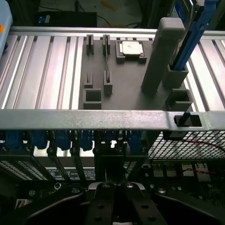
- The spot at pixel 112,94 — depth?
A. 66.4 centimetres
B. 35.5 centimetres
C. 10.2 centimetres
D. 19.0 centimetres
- B. 35.5 centimetres
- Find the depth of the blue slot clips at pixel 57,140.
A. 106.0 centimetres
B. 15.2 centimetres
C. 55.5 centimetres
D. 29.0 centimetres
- B. 15.2 centimetres
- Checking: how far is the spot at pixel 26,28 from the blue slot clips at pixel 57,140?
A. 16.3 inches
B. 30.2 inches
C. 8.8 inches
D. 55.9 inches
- A. 16.3 inches
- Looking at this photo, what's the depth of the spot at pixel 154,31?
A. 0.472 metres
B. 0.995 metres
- A. 0.472 metres
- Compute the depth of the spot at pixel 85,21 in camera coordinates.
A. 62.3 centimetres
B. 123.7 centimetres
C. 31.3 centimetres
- B. 123.7 centimetres
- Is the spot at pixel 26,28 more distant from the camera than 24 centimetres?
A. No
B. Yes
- B. Yes
